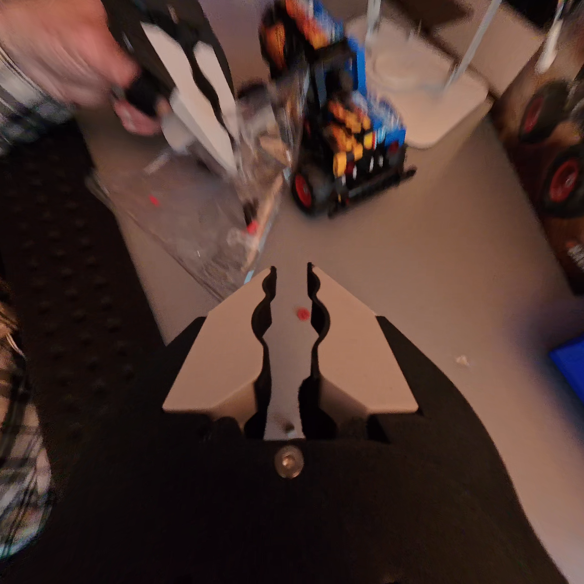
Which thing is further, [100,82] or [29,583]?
[100,82]

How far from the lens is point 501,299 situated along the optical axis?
249 millimetres

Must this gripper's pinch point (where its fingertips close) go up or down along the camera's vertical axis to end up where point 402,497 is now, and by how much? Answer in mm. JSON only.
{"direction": "down", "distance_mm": 52}

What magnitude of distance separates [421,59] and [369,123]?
0.903 feet

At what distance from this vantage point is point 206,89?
0.20 meters

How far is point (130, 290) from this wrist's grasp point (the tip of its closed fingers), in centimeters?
16.4

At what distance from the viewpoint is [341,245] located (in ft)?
0.86

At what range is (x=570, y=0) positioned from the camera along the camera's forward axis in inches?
7.04

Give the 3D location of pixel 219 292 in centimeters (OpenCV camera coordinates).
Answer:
(-7.0, 0.1, 23.8)

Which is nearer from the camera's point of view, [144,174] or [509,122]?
[144,174]

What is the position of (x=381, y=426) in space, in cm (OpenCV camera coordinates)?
(2.2, 3.3, 6.0)

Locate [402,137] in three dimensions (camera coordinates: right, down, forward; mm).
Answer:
(99, -138, 219)

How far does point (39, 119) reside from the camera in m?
0.23

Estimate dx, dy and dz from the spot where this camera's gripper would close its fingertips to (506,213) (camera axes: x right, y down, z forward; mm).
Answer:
(247, -75, 129)

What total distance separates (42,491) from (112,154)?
39.2 centimetres

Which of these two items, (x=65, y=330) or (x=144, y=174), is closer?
(x=65, y=330)

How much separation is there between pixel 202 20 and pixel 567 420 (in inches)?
18.19

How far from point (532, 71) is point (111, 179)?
0.48 metres

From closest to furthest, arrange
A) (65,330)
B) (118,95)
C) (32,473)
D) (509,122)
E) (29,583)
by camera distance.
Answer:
1. (29,583)
2. (65,330)
3. (118,95)
4. (32,473)
5. (509,122)

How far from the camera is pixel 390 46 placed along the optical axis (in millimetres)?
355

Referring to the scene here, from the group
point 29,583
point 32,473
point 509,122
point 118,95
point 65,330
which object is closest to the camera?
point 29,583

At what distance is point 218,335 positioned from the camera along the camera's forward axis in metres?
0.09

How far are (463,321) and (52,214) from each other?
410mm

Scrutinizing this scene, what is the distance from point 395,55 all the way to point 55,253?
1.586ft

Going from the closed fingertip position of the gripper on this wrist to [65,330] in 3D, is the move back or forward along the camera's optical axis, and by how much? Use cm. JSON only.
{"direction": "forward", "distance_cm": 5.0}

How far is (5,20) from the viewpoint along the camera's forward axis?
0.596ft

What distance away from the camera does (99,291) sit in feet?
0.70
